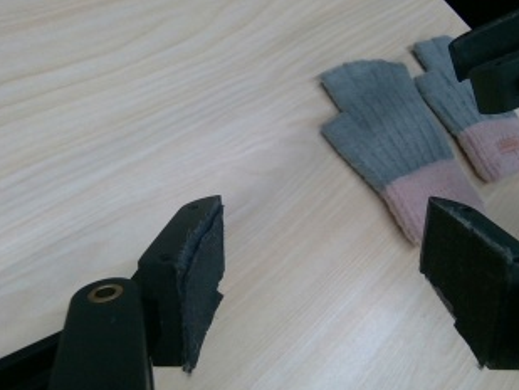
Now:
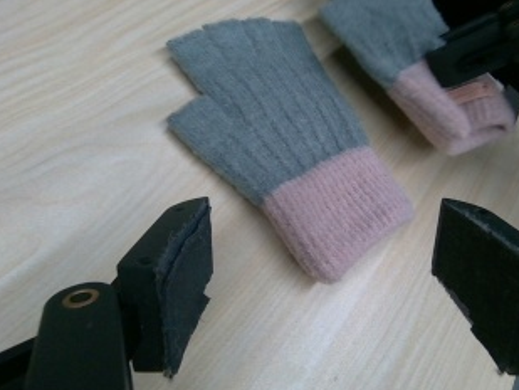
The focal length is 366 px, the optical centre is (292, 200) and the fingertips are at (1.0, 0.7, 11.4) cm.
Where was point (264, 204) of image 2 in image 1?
[385, 190]
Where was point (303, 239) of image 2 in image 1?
[411, 216]
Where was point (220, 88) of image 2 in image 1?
[355, 108]
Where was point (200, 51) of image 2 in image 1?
[341, 81]
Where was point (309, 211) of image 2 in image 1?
[415, 198]
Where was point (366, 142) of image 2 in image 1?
[453, 156]
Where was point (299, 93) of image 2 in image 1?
[406, 116]
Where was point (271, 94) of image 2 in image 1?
[388, 116]
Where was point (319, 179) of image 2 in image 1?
[421, 177]
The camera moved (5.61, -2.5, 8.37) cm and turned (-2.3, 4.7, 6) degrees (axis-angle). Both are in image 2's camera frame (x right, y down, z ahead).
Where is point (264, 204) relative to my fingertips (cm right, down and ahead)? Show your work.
Same point in image 1: (385, 190)
Lens distortion: small
Without the rotation = (385, 190) rotated by (2.3, -4.7, -6) degrees = (352, 168)
Shift in x = 352 - 264 = 88 px
Pixels from centre = 352 - 292 = 60 px
Depth = (focal length * move right - pixels from centre * move ahead) / shift = (366 * 5.61 - 60 * 8.37) / 88 = (2053.26 - 502.2) / 88 = 1551.06 / 88 = 17.6 cm
Right of the camera = (x - centre x) * depth / focal length = (264 - 292) * 17.6 / 366 = -1.3 cm
Down from the camera = (y - centre y) * depth / focal length = (204 - 200) * 17.6 / 366 = 0.2 cm
From the fingertips = (right, down, depth) - fingertips = (-1.3, 0.2, 17.6) - (1.0, 0.7, 11.4) = (-2.3, -0.5, 6.2) cm
Would the fingertips close on that exact spot? no
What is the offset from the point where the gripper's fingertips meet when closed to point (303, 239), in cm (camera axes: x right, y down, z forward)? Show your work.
Same point in image 1: (411, 216)
Lens distortion: small
Without the rotation = (411, 216) rotated by (2.3, -4.7, -6) degrees = (379, 190)
Shift in x = 379 - 303 = 76 px
Pixels from centre = 379 - 292 = 87 px
Depth = (focal length * move right - pixels from centre * move ahead) / shift = (366 * 5.61 - 87 * 8.37) / 76 = (2053.26 - 728.19) / 76 = 1325.07 / 76 = 17.4 cm
Right of the camera = (x - centre x) * depth / focal length = (303 - 292) * 17.4 / 366 = 0.5 cm
Down from the camera = (y - centre y) * depth / focal length = (239 - 200) * 17.4 / 366 = 1.9 cm
From the fingertips = (right, down, depth) - fingertips = (0.5, 1.9, 17.4) - (1.0, 0.7, 11.4) = (-0.5, 1.2, 6.0) cm
Would the fingertips close on that exact spot? no
